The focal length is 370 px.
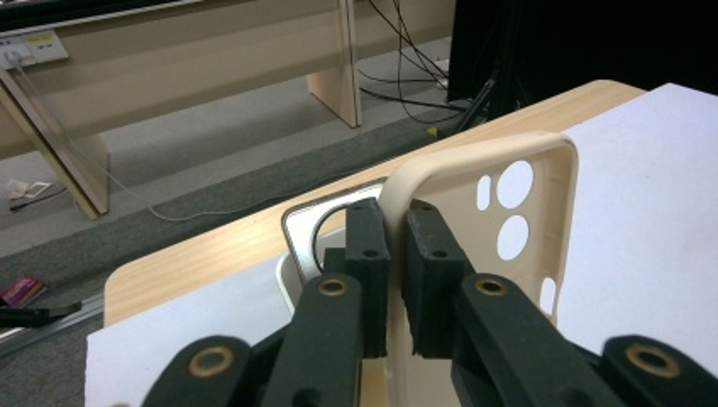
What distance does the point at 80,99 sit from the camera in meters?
1.287

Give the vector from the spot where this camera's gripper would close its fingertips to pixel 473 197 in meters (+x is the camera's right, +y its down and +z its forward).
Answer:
(0.039, -0.010, 0.044)

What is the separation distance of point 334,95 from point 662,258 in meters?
1.778

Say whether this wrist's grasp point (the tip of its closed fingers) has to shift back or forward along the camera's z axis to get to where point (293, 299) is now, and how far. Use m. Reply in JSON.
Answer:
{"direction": "forward", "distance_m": 0.098}

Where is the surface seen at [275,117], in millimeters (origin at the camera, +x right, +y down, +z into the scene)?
(-466, -481, 2051)

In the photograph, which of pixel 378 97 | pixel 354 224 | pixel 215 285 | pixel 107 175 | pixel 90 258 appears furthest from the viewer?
pixel 378 97

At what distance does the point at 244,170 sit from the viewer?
1.694 metres

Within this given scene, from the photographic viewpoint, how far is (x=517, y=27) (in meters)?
1.332

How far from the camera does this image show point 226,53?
1.421m

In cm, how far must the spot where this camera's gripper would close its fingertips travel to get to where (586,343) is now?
23.9

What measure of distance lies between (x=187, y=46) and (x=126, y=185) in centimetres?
74.0

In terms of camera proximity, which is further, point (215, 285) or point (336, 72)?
point (336, 72)

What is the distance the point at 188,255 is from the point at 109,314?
8.8cm

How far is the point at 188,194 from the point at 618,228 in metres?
1.586

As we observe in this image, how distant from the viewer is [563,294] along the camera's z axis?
299 millimetres

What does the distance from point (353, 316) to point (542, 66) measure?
157.2 cm

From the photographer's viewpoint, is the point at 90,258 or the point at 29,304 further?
the point at 90,258

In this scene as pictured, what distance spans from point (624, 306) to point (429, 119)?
169.1 centimetres

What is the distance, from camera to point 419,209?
3.97 inches

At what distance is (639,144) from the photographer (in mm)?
446

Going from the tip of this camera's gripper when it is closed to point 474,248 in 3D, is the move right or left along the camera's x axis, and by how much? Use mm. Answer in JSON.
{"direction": "right", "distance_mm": 44}

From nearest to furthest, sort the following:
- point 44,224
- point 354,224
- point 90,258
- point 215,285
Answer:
point 354,224
point 215,285
point 90,258
point 44,224

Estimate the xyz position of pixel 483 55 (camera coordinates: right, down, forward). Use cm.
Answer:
(51.0, -60.8, 149.6)

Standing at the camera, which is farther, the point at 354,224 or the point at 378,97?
the point at 378,97

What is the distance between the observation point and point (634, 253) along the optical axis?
0.326 m

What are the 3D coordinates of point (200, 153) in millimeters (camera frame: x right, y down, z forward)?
(-793, -254, 1840)

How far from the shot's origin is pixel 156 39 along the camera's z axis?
1288 millimetres
